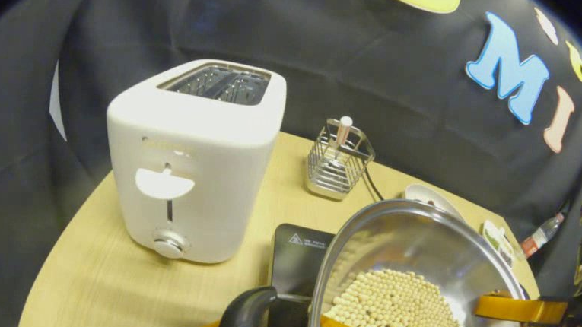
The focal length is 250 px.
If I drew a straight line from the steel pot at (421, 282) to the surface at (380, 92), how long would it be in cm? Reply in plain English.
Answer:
Straight line: 46.2 cm.
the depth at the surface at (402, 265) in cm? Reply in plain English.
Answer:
Estimated at 21.5 cm.
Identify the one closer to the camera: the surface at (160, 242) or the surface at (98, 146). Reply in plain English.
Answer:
That would be the surface at (160, 242).
